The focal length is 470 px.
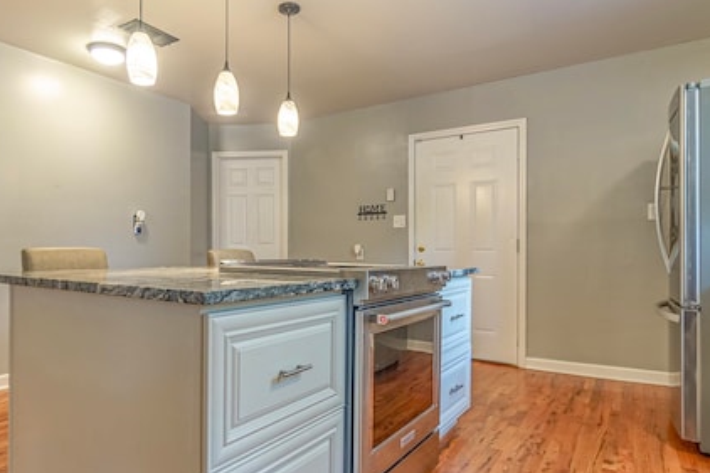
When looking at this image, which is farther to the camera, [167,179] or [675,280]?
[167,179]

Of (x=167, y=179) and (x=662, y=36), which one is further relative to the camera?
(x=167, y=179)

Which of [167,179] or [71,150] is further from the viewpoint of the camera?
[167,179]

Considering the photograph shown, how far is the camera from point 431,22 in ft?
9.94

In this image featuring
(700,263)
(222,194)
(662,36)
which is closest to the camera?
(700,263)

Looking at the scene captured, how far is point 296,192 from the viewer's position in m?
5.21

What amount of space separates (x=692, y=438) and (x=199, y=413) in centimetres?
246

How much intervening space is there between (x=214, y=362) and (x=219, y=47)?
111 inches

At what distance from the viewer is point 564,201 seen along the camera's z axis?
12.8ft

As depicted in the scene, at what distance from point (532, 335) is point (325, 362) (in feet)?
9.95

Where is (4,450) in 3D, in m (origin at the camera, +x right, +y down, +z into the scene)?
(-1.69, 1.03, 2.05)

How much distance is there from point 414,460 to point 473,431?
2.62 ft

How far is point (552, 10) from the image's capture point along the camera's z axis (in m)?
2.96

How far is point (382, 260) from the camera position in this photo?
15.7ft

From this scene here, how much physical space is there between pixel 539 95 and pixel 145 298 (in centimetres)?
376

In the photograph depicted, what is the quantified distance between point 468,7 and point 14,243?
335cm

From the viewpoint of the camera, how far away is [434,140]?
4487 mm

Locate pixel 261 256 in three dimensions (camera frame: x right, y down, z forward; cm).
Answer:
(-108, 24, 524)

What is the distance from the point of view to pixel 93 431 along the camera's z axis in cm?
119

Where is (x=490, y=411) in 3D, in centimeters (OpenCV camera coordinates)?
(79, 105, 291)

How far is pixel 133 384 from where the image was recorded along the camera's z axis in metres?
1.12

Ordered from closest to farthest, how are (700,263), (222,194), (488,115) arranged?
1. (700,263)
2. (488,115)
3. (222,194)

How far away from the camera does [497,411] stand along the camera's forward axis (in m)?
2.91
